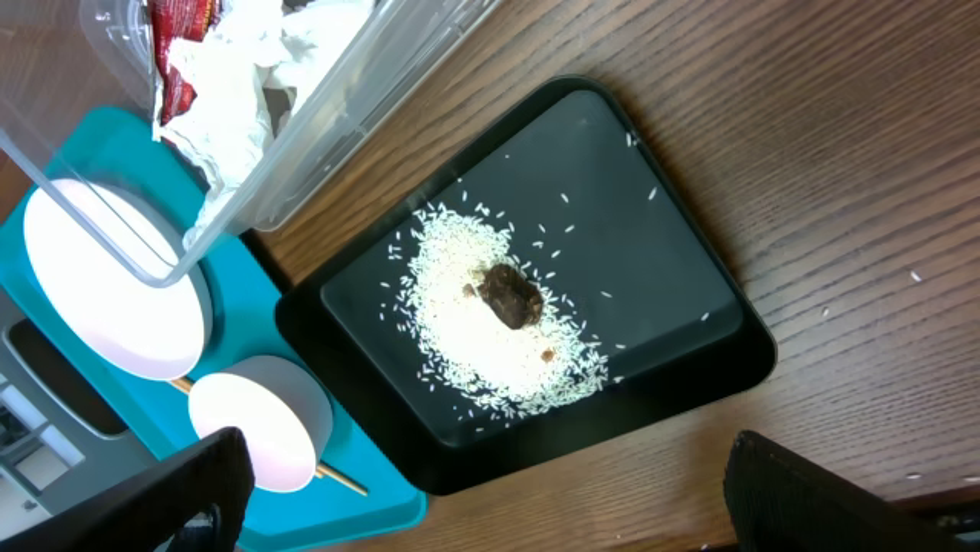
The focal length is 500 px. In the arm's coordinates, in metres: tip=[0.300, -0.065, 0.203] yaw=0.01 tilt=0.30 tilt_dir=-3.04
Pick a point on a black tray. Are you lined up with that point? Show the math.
Black tray: pixel (559, 147)
Spot straight below the gripper: (598, 179)
Error right in the picture ~ -0.023 m
Error up in the picture ~ 0.016 m
Picture right, in the arm's axes = (cos(yaw), sin(yaw)) = (cos(0.01), sin(0.01)) = (1.000, 0.010)
Picture up, in the arm's axes = (-sin(yaw), cos(yaw)) = (-0.010, 1.000)
Move = error right * picture right + error up * picture up = -0.023 * (1.000, 0.010) + 0.016 * (-0.010, 1.000) = (-0.023, 0.016) m
Goal = tip + move = (0.300, -0.065) + (-0.023, 0.016) = (0.277, -0.049) m
Distance to move = sqrt((-0.023)**2 + 0.016**2) = 0.028 m
Lined up (within 0.02 m)? 0.028 >= 0.02, so no
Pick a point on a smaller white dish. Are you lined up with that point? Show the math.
Smaller white dish: pixel (261, 397)
Spot straight below the gripper: (598, 179)
Error right in the picture ~ -0.228 m
Error up in the picture ~ -0.174 m
Picture right, in the arm's axes = (cos(yaw), sin(yaw)) = (cos(0.01), sin(0.01)) = (1.000, 0.010)
Picture up, in the arm's axes = (-sin(yaw), cos(yaw)) = (-0.010, 1.000)
Move = error right * picture right + error up * picture up = -0.228 * (1.000, 0.010) + (-0.174) * (-0.010, 1.000) = (-0.226, -0.176) m
Goal = tip + move = (0.300, -0.065) + (-0.226, -0.176) = (0.074, -0.241) m
Distance to move = sqrt((-0.226)**2 + (-0.176)**2) = 0.286 m
Lined up (within 0.02 m)? 0.286 >= 0.02, so no
